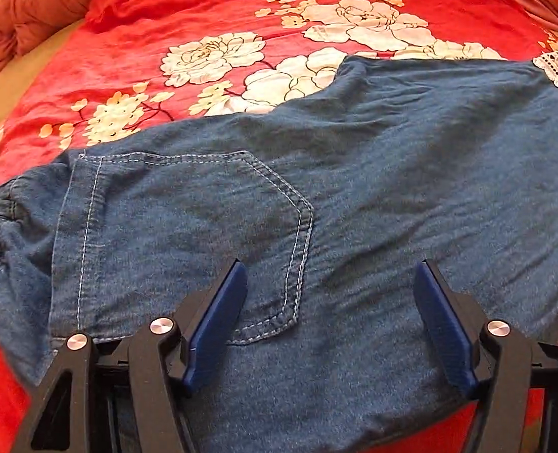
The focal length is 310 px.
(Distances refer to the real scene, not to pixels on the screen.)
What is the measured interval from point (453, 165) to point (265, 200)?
102 mm

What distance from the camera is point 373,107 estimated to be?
18.2cm

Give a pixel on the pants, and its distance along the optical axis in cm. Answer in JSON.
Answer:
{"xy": [355, 221], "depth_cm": 13.2}

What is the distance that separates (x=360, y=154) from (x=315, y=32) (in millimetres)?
207

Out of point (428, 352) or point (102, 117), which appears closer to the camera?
point (428, 352)

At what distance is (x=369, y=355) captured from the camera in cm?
10.1

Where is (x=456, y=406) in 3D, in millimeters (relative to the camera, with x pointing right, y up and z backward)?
(62, -70, -88)

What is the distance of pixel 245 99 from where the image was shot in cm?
22.2

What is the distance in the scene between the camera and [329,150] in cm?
16.2

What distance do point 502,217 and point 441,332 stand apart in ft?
0.269

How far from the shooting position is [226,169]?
154 millimetres

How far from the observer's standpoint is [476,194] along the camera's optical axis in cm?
13.5

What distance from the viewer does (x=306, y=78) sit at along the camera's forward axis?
233 millimetres

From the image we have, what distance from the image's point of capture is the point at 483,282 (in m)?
0.109

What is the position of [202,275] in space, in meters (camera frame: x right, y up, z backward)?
(-0.030, -0.019, -0.118)

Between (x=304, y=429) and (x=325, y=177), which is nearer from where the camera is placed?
(x=304, y=429)

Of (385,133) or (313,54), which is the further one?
(313,54)

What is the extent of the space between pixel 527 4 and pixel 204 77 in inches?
24.31

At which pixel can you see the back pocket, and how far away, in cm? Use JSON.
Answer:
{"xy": [208, 232], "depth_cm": 13.0}
